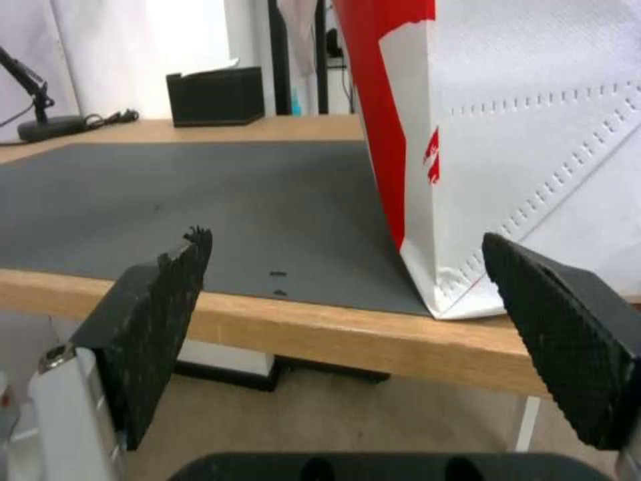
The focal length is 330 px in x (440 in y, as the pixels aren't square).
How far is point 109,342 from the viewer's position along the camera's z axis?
0.076m

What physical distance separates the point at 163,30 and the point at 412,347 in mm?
959

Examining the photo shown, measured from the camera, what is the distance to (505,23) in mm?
177

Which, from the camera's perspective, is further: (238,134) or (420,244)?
(238,134)

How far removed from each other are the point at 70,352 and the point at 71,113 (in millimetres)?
1207

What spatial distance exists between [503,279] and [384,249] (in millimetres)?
193

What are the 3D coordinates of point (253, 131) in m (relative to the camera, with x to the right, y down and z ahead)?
(-0.153, -0.181, 0.724)

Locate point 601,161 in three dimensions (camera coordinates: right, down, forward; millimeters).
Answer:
(165, -34, 189)

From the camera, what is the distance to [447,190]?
0.691ft

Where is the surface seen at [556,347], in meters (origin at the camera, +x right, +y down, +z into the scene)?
(0.066, 0.023, 0.090)

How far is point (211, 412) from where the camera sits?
3.872 feet

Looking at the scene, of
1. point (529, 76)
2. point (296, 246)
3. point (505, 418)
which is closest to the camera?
point (529, 76)

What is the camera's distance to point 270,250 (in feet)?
1.037

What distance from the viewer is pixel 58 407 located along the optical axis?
66mm

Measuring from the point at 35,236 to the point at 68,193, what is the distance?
0.401 ft

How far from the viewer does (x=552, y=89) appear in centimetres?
18.3

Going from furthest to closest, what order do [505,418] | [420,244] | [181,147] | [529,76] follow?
1. [505,418]
2. [181,147]
3. [420,244]
4. [529,76]

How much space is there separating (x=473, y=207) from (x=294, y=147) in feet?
1.399

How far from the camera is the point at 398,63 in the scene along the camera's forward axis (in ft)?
0.665

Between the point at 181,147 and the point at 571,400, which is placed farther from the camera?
the point at 181,147

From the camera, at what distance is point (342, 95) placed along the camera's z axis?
6.493ft

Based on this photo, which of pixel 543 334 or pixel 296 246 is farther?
pixel 296 246

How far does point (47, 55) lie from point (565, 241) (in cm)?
128.0
